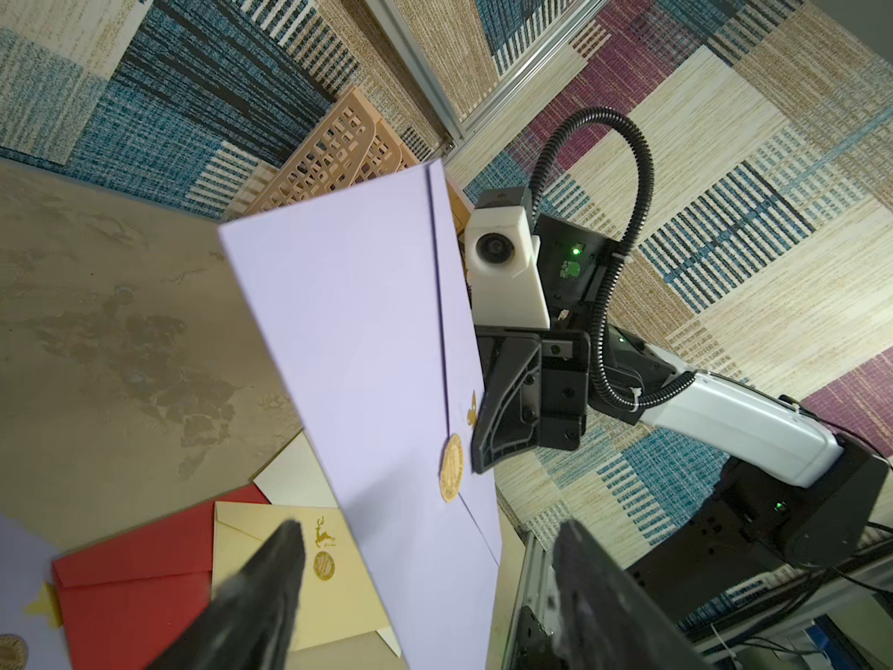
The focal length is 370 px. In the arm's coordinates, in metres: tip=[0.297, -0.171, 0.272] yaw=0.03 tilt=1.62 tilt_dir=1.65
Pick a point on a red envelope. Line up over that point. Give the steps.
Red envelope: pixel (135, 573)
Where the gripper would land: (377, 581)
Gap right in the picture ~ -0.032 m
Gap up in the picture ~ 0.103 m
Picture right, in the arm's axes = (cos(yaw), sin(yaw)) = (cos(0.03), sin(0.03)) = (1.000, 0.030)
Picture up, in the arm's axes = (-sin(yaw), cos(yaw)) = (-0.030, 1.000)
Move = gap right * picture right + gap up * picture up = -0.032 * (1.000, 0.030) + 0.103 * (-0.030, 1.000) = (-0.035, 0.102) m
Target = tip + move = (0.297, -0.171) + (-0.035, 0.102) = (0.262, -0.069) m
Distance to move = sqrt((-0.035)**2 + 0.102**2) = 0.108 m
Lined up already (within 0.02 m)? 0.108 >= 0.02, so no
